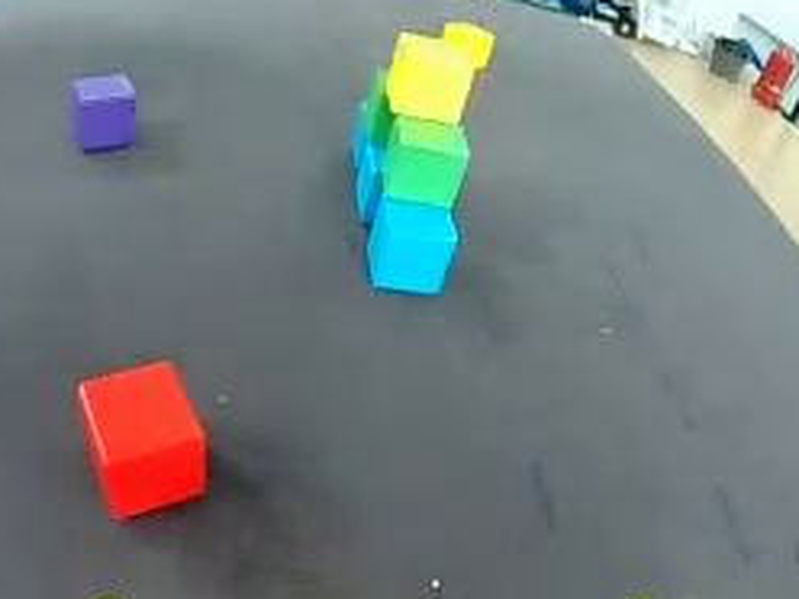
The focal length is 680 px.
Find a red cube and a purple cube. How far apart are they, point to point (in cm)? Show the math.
Red cube: at (146, 439), depth ≈ 17.5 cm
Purple cube: at (104, 101), depth ≈ 30.0 cm
Offset across the image ≈ 17.6 cm
Depth offset = 30.0 − 17.5 = 12.5 cm
Total distance = √(offset across the image² + depth offset²) = √(17.6² + 12.5²) = 21.6 cm
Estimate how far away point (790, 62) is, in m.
3.333
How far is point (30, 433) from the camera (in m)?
0.199
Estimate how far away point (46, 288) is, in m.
0.244
